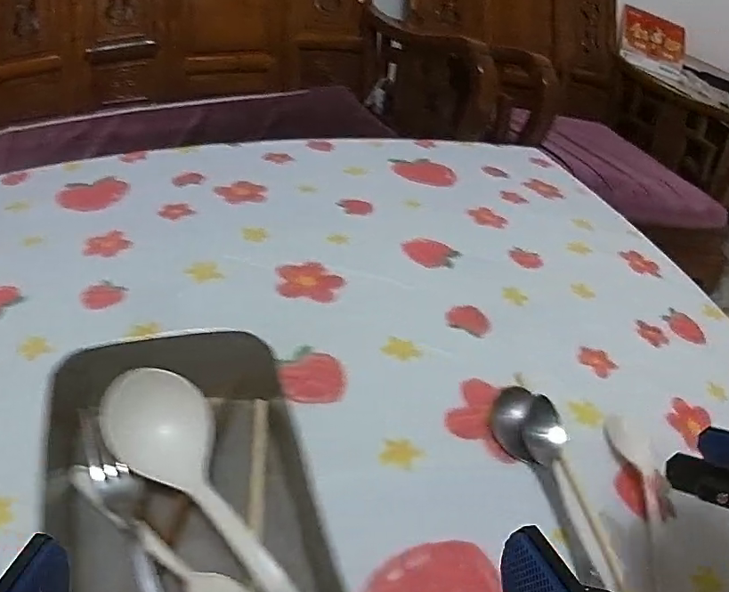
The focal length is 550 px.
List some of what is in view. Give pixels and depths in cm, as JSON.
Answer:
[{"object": "tabletop", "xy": [199, 240], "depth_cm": 47.3}, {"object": "metal tray", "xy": [332, 579], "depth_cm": 21.8}, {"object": "chopstick", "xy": [590, 516], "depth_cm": 29.3}, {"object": "pale serving spoon", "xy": [159, 422], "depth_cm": 25.5}]

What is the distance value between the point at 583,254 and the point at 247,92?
944 millimetres

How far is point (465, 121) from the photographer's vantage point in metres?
0.87

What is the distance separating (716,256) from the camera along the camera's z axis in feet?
3.94

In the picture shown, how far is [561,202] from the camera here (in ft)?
2.18

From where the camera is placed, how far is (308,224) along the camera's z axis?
0.52 m

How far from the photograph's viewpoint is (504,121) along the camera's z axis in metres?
1.00

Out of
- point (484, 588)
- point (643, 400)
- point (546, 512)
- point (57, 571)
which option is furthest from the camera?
point (643, 400)

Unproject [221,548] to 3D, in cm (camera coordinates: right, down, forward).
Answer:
(-7.0, 12.5, 24.5)

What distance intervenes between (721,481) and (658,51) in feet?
5.88

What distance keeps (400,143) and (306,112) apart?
471 millimetres

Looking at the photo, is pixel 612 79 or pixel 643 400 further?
pixel 612 79

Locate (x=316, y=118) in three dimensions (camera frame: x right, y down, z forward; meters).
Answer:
(-0.091, -0.375, 1.110)

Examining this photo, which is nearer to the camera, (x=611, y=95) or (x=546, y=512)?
(x=546, y=512)

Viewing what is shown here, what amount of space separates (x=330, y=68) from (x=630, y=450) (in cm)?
117.0

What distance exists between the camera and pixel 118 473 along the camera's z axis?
0.824 feet

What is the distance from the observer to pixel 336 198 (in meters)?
0.57

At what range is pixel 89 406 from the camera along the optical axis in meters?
0.28
